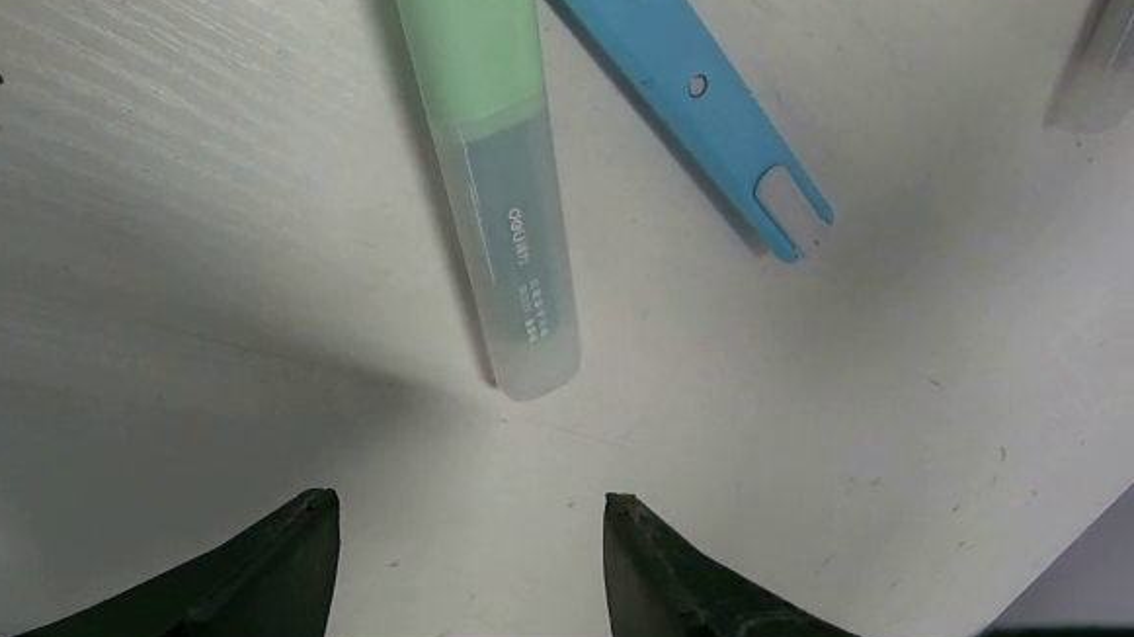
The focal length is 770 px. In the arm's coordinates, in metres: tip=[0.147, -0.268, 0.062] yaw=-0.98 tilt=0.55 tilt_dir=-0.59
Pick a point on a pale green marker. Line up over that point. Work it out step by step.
Pale green marker: pixel (481, 122)
Going straight down, the gripper lands at: (373, 378)
Gap right in the picture ≈ 0.021 m
Gap up in the picture ≈ 0.062 m
Picture right, in the arm's axes = (cos(yaw), sin(yaw)) = (cos(-0.98), sin(-0.98)) = (0.557, -0.830)
Picture up, in the arm's axes = (-sin(yaw), cos(yaw)) = (0.830, 0.557)
Move = gap right × picture right + gap up × picture up = 0.021 × (0.557, -0.830) + 0.062 × (0.830, 0.557) = (0.063, 0.017) m
Goal = tip + move = (0.147, -0.268) + (0.063, 0.017) = (0.210, -0.251) m
Distance to move = √(0.063² + 0.017²) = 0.065 m
Already lined up (within 0.02 m)? 0.065 ≥ 0.02, so no
